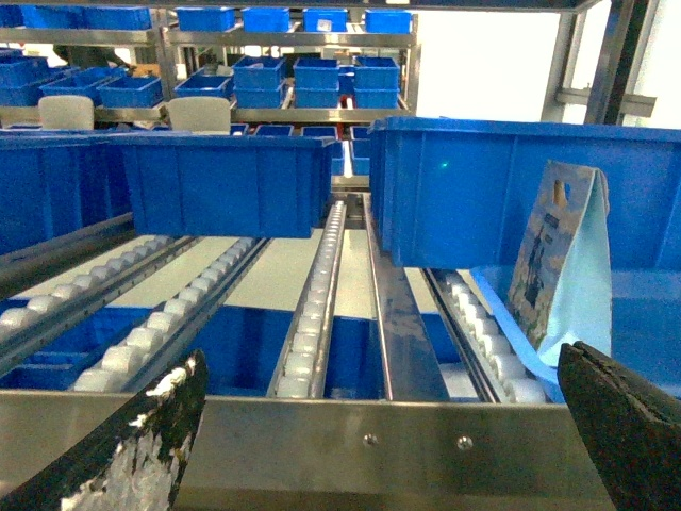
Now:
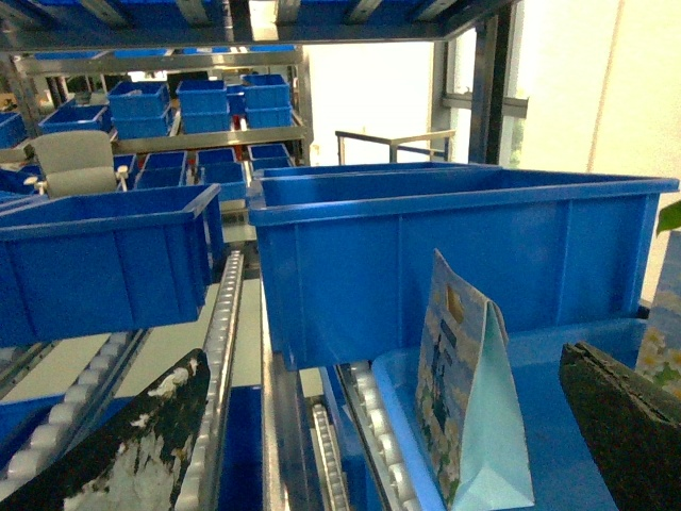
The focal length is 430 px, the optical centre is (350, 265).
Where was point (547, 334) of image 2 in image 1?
[641, 273]
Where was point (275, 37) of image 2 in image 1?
[403, 2]
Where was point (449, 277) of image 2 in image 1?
[559, 171]
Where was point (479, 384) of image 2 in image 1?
[576, 247]
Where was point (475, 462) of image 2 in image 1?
[561, 323]
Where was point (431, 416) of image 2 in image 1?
[522, 302]
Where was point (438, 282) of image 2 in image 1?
[547, 184]
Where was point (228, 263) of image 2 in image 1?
[332, 210]
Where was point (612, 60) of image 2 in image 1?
out of view
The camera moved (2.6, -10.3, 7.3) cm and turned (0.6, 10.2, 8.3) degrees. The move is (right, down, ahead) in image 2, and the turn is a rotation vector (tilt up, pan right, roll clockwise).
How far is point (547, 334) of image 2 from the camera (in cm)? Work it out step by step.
In image 1: (641, 273)
Lens distortion: small
Corrected for the turn = (641, 273) rotated by (-0.6, -10.2, -8.3) degrees = (539, 244)
Disparity in y = 244 - 334 = -90 px
Pixels from centre = 244 - 265 = -21 px
Depth = (focal length * move down - pixels from centre * move ahead) / disparity = (430 * (-10.3) - (-21) * 7.3) / (-90) = (-4429 - (-153.3)) / (-90) = -4275.7 / (-90) = 47.5 cm
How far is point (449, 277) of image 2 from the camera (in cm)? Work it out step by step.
In image 1: (559, 171)
Lens distortion: small
Corrected for the turn = (559, 171) rotated by (-0.6, -10.2, -8.3) degrees = (457, 160)
Disparity in y = 160 - 277 = -117 px
Pixels from centre = 160 - 265 = -105 px
Depth = (focal length * move down - pixels from centre * move ahead) / disparity = (430 * (-10.3) - (-105) * 7.3) / (-117) = (-4429 - (-766.5)) / (-117) = -3662.5 / (-117) = 31.3 cm
